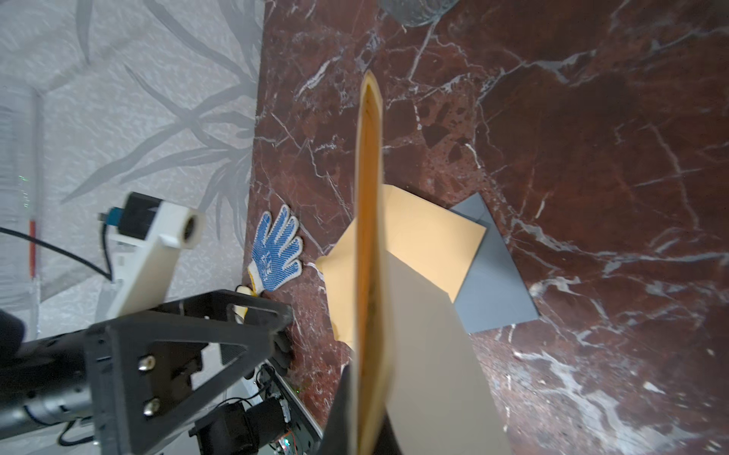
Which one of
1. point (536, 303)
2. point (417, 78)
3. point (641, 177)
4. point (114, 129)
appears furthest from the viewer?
point (114, 129)

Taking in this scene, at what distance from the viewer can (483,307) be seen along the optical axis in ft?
0.779

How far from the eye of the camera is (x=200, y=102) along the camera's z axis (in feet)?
1.810

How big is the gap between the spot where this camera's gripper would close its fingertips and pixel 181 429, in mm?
118

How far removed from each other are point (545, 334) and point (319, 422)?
375 mm

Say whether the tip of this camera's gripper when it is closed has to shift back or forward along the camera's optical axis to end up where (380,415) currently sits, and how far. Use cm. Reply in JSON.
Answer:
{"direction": "back", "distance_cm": 2.7}

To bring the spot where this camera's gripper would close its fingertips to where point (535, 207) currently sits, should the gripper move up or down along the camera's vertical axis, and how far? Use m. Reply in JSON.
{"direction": "up", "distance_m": 0.067}

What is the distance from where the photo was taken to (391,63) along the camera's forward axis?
1.018ft

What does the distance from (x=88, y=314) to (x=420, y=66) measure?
729 mm

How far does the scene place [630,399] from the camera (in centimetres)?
17.3

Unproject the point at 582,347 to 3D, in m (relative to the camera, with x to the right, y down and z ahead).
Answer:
(0.168, 0.082, 0.190)

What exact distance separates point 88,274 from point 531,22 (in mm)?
766

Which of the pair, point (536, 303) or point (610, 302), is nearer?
point (610, 302)

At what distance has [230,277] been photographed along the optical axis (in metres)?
0.687

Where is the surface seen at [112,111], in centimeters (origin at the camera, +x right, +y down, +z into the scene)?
(-44.5, -20.0, 46.6)

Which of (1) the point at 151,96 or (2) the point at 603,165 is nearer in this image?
(2) the point at 603,165

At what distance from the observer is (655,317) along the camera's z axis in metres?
0.165

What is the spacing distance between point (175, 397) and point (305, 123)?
392mm

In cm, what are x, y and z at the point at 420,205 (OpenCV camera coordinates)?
(6.9, -2.4, 27.6)

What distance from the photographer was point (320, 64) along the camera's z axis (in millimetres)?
409

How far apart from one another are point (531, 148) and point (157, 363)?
0.295 m

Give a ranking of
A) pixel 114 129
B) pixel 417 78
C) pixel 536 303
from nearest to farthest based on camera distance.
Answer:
pixel 536 303 → pixel 417 78 → pixel 114 129

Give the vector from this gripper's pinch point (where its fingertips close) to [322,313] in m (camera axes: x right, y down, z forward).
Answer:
(-0.055, 0.077, 0.317)

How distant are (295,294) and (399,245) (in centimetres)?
25.2

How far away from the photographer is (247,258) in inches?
24.36

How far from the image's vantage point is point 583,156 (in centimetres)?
18.8

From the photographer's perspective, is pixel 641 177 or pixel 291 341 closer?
pixel 641 177
